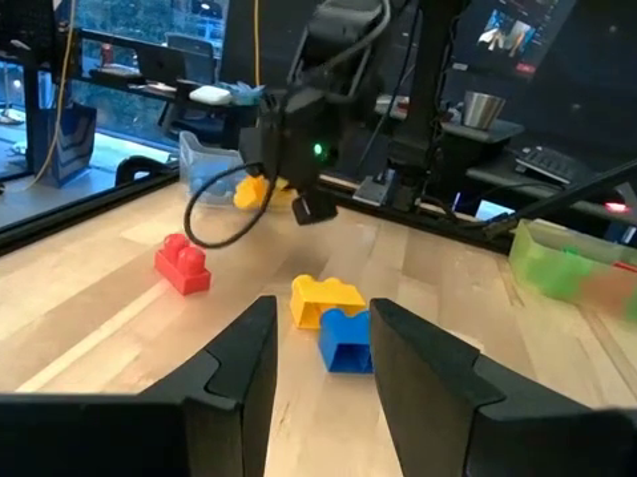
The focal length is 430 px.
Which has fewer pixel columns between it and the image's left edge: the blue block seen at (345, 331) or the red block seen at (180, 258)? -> the red block
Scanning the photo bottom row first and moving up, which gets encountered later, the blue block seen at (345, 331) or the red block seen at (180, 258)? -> the red block
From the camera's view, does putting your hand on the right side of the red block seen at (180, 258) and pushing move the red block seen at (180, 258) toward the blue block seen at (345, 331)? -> no
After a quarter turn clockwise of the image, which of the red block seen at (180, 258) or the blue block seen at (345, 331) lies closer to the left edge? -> the blue block
